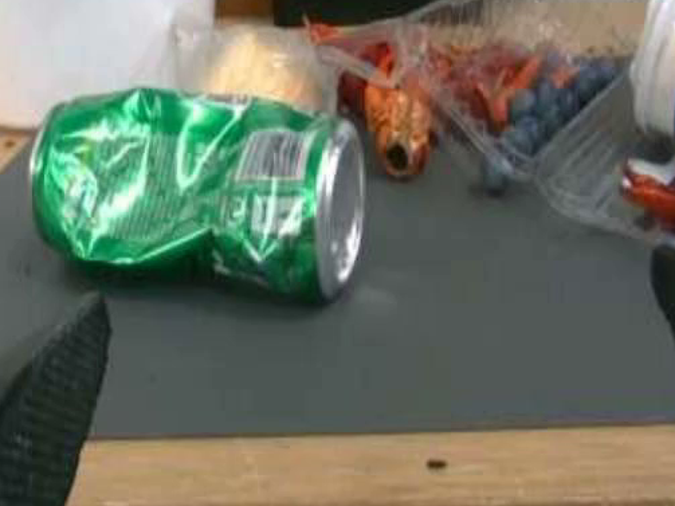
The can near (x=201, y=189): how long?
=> around 14.5 cm
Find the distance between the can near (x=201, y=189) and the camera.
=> around 27.6 cm
